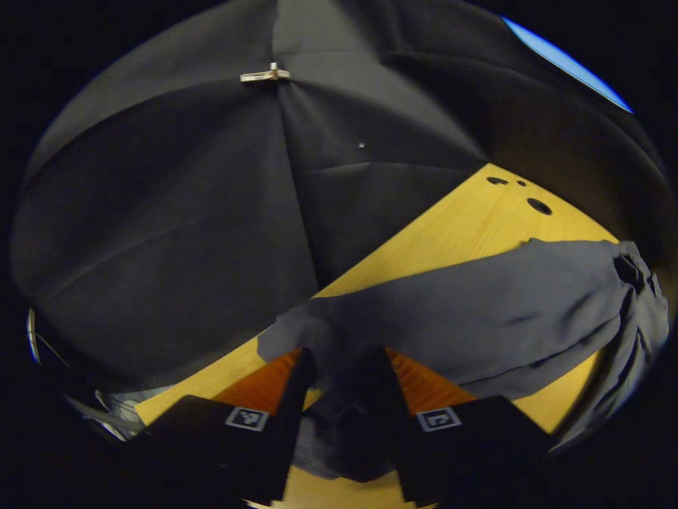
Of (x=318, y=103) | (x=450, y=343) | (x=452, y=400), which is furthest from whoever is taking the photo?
(x=318, y=103)

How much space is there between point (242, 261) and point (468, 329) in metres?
0.434

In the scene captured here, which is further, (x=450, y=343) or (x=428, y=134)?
(x=428, y=134)

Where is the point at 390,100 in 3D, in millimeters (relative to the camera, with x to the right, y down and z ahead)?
(98, -348, 343)

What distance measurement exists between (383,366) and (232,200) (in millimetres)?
402

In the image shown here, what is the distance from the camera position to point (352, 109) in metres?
0.366

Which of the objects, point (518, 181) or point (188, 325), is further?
point (188, 325)

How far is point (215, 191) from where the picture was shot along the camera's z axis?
1.176ft

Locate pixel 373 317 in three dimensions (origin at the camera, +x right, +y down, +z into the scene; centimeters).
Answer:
(2.6, 5.5, 16.6)

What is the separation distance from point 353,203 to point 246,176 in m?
0.241

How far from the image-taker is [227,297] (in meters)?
0.457

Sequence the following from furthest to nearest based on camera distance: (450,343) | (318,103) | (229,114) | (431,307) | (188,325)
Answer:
(188,325) → (318,103) → (229,114) → (431,307) → (450,343)

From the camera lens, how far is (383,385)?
10.1cm

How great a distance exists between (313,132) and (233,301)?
1.478ft

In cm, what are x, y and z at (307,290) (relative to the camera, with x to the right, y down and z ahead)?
(-8.4, 11.0, 59.1)

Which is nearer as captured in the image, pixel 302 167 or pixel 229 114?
pixel 229 114

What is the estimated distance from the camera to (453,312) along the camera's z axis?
0.524ft

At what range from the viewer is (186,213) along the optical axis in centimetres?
33.8

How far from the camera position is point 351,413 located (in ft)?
0.355

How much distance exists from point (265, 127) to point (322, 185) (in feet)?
0.612

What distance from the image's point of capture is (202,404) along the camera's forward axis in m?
0.062

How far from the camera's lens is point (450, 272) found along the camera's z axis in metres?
0.185

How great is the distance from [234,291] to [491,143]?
66.7 cm
